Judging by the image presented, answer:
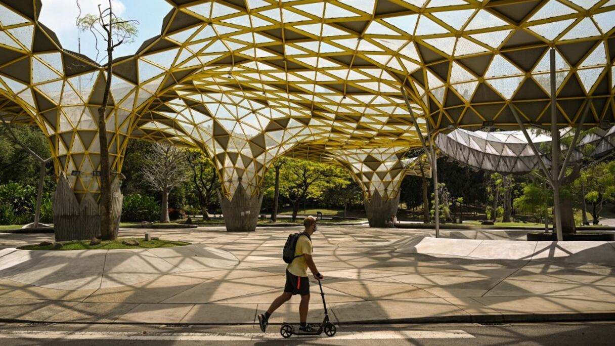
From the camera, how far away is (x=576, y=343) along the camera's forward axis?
713 centimetres

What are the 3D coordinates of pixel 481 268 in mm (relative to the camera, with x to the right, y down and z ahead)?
(6409, 3525, 15672)

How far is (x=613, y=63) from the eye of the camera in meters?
19.5

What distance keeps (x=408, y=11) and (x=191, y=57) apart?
13017 mm

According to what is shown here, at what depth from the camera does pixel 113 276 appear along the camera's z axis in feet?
42.7

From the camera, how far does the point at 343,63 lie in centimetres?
2512

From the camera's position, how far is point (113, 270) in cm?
1338

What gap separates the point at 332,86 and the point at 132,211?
35545 mm

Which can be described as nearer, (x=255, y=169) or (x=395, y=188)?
(x=255, y=169)

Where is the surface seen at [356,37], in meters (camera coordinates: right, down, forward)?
(2.44, -6.71, 21.05)

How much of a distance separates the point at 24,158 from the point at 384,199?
47908 mm

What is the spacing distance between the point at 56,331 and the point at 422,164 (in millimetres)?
52078

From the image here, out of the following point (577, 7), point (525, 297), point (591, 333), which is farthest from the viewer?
point (577, 7)

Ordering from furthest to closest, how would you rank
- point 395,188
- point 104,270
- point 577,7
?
point 395,188
point 577,7
point 104,270

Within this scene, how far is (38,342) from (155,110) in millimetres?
32008

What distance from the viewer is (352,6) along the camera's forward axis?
61.8 feet

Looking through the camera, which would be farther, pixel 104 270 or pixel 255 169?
pixel 255 169

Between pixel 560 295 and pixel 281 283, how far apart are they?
742 centimetres

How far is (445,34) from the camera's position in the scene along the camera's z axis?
19.8 metres

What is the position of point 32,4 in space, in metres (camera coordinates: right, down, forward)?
(-13.14, -8.04, 20.38)

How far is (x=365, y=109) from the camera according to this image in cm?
3434

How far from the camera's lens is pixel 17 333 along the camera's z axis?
25.9 feet

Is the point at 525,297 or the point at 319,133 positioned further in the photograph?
the point at 319,133
